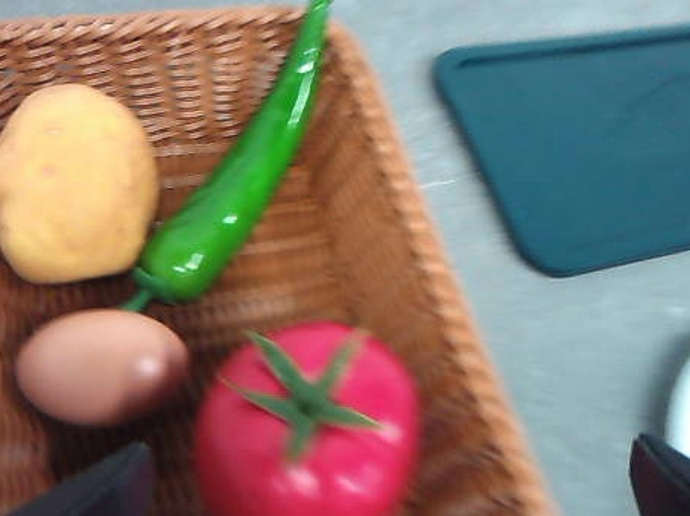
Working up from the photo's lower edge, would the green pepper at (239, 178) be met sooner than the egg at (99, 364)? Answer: no
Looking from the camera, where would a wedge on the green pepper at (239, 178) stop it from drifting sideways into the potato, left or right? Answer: left
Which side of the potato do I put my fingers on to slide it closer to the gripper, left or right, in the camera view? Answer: left
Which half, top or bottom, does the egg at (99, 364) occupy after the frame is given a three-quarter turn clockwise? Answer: bottom
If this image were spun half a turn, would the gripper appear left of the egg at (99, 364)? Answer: yes
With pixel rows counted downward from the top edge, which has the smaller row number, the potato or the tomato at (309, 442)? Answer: the potato
